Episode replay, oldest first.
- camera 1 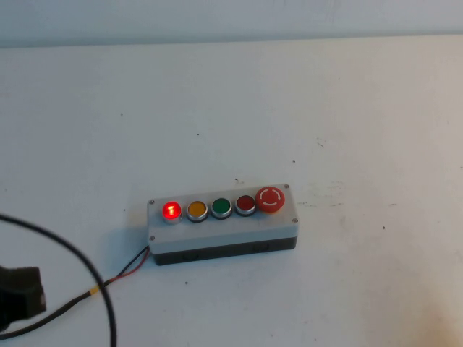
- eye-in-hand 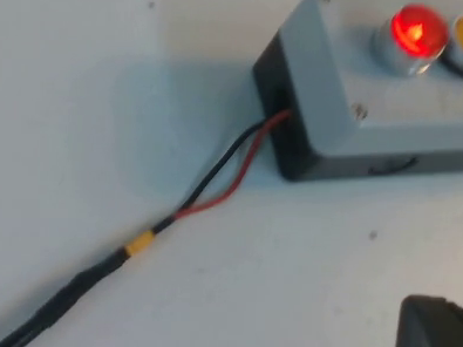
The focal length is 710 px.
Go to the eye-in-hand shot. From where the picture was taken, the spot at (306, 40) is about three hundred thirty-four millimetres away.
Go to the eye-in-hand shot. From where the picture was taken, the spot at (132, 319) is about three hundred fourteen millimetres away.
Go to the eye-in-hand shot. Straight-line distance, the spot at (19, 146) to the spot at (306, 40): one hundred forty-two millimetres.
